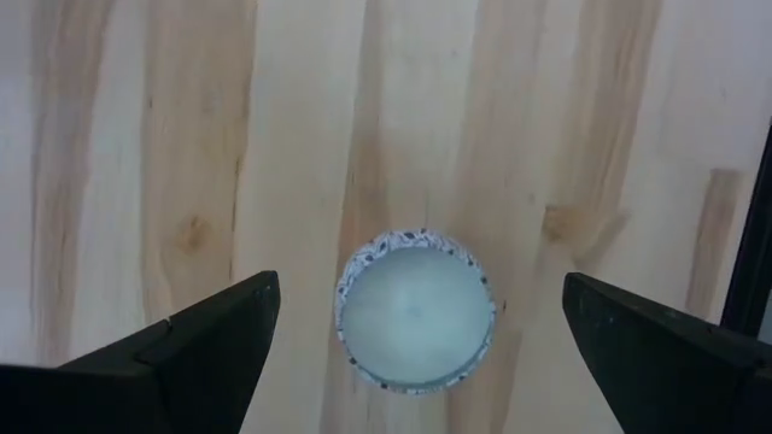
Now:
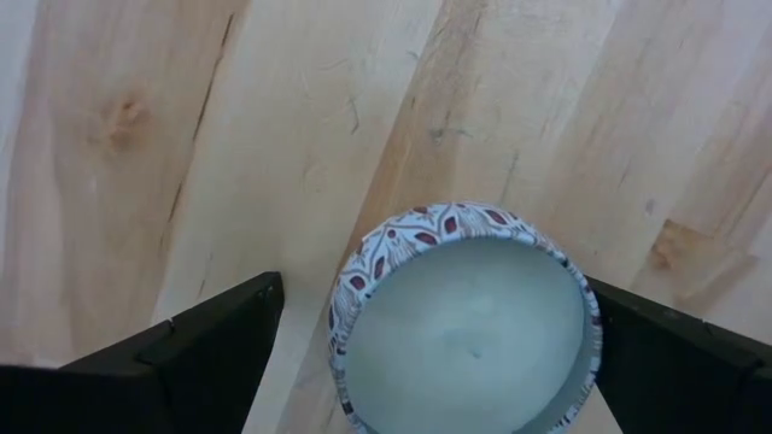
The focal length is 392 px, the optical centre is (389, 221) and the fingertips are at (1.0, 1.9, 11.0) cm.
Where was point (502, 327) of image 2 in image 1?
[428, 298]
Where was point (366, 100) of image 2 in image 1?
[325, 186]
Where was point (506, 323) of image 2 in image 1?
[430, 295]
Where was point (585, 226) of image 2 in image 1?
[489, 222]
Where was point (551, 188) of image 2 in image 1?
[457, 202]
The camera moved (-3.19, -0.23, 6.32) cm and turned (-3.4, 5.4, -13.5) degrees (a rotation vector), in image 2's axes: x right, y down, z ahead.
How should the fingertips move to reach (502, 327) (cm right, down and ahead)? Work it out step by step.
In image 1: (428, 298)
Lens distortion: small
Without the rotation = (428, 298) rotated by (3.4, -5.4, 13.5) degrees = (375, 277)
Shift in x = 375 - 502 = -127 px
Pixels from centre = 375 - 389 = -14 px
Depth = (focal length × move right - pixels from centre × move ahead) / shift = (392 × (-3.19) - (-14) × 6.32) / (-127) = (-1250.48 - (-88.48)) / (-127) = -1162 / (-127) = 9.1 cm
Right of the camera = (x - centre x) × depth / focal length = (502 - 389) × 9.1 / 392 = 2.6 cm
Down from the camera = (y - centre y) × depth / focal length = (327 - 221) × 9.1 / 392 = 2.5 cm
Offset = (right, down, depth) - fingertips = (2.6, 2.5, 9.1) - (1.0, 1.9, 11.0) = (1.6, 0.6, -1.9) cm
Is that point where the fingertips would close? yes
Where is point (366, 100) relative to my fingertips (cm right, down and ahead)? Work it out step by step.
In image 1: (325, 186)
Lens distortion: small
Without the rotation = (325, 186) rotated by (3.4, -5.4, 13.5) degrees = (299, 143)
Shift in x = 299 - 366 = -67 px
Pixels from centre = 299 - 389 = -90 px
Depth = (focal length × move right - pixels from centre × move ahead) / shift = (392 × (-3.19) - (-90) × 6.32) / (-67) = (-1250.48 - (-568.8)) / (-67) = -681.68 / (-67) = 10.2 cm
Right of the camera = (x - centre x) × depth / focal length = (366 - 389) × 10.2 / 392 = -0.6 cm
Down from the camera = (y - centre y) × depth / focal length = (100 - 221) × 10.2 / 392 = -3.1 cm
Offset = (right, down, depth) - fingertips = (-0.6, -3.1, 10.2) - (1.0, 1.9, 11.0) = (-1.6, -5.0, -0.8) cm
Is that point where the fingertips would close? no
